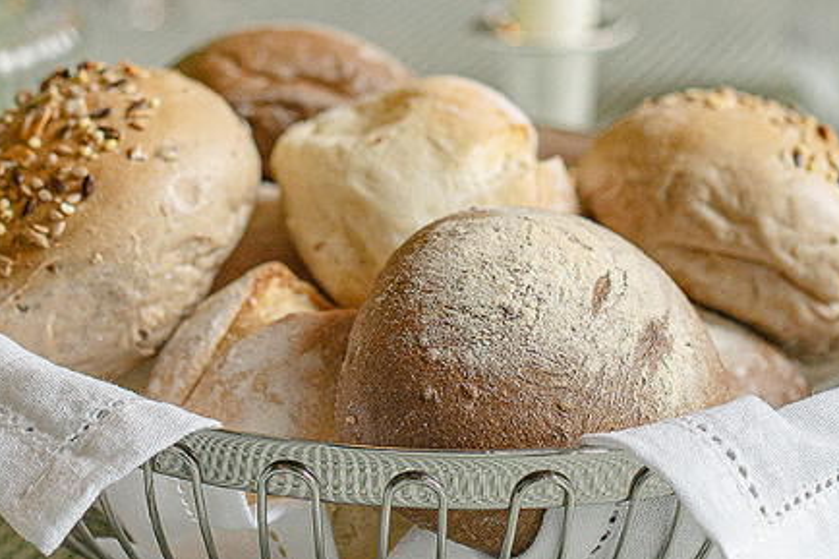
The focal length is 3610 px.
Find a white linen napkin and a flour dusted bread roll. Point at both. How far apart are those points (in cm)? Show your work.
White linen napkin: at (747, 472), depth ≈ 71.7 cm
Flour dusted bread roll: at (522, 339), depth ≈ 72.1 cm
Difference in the image plane ≈ 5.2 cm
Depth difference = 72.1 - 71.7 = 0.4 cm
Distance = √(difference in the image plane² + depth difference²) = √(5.2² + 0.4²) = 5.2 cm
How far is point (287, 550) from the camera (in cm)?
73.4
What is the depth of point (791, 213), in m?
0.78
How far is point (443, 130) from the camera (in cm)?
79.1
